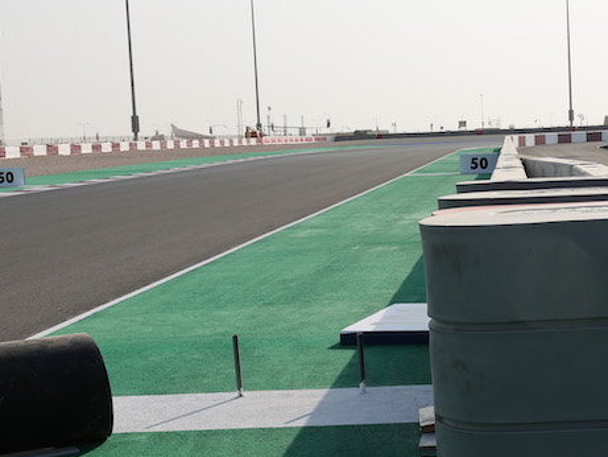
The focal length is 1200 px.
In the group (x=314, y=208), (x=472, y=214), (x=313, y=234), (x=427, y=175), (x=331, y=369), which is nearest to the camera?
(x=472, y=214)

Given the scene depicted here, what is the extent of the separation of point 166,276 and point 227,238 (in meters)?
4.96

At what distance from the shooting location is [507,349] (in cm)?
383

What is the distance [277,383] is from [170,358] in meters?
1.35

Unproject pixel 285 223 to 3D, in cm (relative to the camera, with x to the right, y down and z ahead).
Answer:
(-30, -7, 2177)

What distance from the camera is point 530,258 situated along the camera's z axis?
380cm

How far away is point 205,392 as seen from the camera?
7.83 meters

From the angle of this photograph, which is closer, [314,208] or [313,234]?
[313,234]

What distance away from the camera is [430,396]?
24.2 feet

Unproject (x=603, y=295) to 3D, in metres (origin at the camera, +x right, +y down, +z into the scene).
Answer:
(0.96, 0.21, 3.77)

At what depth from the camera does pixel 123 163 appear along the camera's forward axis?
63.1 metres

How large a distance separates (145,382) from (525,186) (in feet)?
9.39

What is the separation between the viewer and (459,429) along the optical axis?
396cm

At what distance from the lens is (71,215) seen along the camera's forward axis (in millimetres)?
25366

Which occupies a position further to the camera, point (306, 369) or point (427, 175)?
point (427, 175)

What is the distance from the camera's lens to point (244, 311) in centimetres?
1133

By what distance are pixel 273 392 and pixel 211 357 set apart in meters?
1.47

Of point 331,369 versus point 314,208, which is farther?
point 314,208

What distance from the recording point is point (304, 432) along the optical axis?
6.66 metres

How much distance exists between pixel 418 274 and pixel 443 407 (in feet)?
31.8

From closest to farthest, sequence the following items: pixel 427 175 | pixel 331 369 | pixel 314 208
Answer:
pixel 331 369, pixel 314 208, pixel 427 175

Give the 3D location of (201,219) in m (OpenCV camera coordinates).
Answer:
(-1.89, -0.14, 23.27)

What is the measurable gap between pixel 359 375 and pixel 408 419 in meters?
1.33
